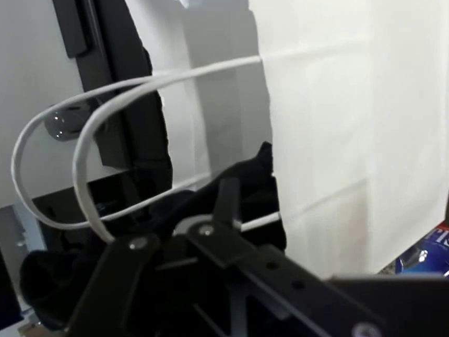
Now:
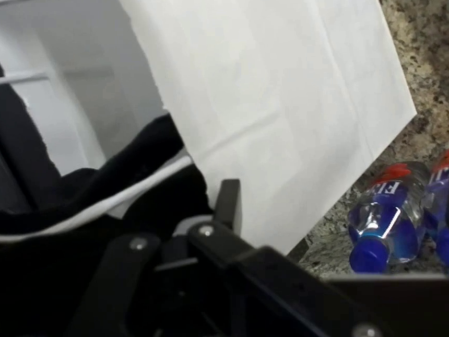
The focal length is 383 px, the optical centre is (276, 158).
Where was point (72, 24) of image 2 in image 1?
[213, 26]
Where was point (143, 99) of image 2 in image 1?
[252, 102]
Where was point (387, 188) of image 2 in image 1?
[447, 239]
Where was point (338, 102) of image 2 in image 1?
[433, 160]
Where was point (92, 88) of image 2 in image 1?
[214, 89]
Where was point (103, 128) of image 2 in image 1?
[214, 128]
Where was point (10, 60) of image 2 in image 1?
[157, 60]
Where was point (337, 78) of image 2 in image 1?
[440, 136]
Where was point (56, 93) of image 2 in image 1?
[185, 93]
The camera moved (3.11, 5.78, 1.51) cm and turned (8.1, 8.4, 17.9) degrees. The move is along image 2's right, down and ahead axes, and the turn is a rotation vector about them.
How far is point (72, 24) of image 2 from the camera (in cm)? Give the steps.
Match in image 1: (213, 26)
Lens distortion: small
With the camera's turn undone = (213, 26) rotated by (-8.1, -8.4, -17.9) degrees = (127, 113)
Disparity in y = 113 - 24 = 89 px
Pixels from centre = 113 - 158 = -45 px
Depth = (focal length · move down - pixels from centre · move ahead) / disparity = (383 · 5.78 - (-45) · 1.51) / 89 = (2213.74 - (-67.95)) / 89 = 2281.69 / 89 = 25.6 cm
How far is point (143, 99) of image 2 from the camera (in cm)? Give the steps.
Match in image 1: (252, 102)
Lens distortion: small
With the camera's turn undone = (252, 102) rotated by (-8.1, -8.4, -17.9) degrees = (188, 174)
Disparity in y = 174 - 99 = 75 px
Pixels from centre = 174 - 158 = 16 px
Depth = (focal length · move down - pixels from centre · move ahead) / disparity = (383 · 5.78 - 16 · 1.51) / 75 = (2213.74 - 24.16) / 75 = 2189.58 / 75 = 29.2 cm
